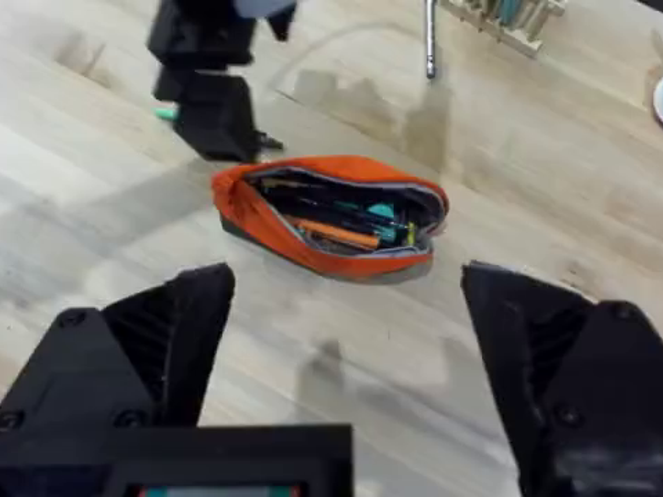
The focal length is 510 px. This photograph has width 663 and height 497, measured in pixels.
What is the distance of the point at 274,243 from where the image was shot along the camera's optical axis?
493 mm

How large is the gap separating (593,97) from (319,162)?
0.345m

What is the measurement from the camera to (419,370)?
50.5cm

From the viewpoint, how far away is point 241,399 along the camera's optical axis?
1.636ft

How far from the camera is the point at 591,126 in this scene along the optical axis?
1.840ft

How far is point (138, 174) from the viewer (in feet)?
1.791

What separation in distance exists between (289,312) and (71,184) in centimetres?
27.1

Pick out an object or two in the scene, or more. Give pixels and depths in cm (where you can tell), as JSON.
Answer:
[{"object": "bag", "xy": [332, 213], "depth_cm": 50.4}, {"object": "wooden rack", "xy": [504, 18]}]

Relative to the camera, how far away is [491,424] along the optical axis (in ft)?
1.621

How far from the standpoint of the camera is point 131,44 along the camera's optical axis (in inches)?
22.77

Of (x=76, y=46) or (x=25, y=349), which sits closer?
(x=25, y=349)

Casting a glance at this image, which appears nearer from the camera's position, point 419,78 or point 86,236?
point 86,236

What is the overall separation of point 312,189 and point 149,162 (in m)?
0.186

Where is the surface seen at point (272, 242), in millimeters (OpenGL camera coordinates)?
(-57, 6, -492)

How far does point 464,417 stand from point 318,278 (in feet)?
0.656

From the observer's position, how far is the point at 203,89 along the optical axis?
310mm

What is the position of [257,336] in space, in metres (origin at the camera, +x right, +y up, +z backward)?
(-0.074, -0.088, -0.511)

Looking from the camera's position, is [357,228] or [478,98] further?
[478,98]
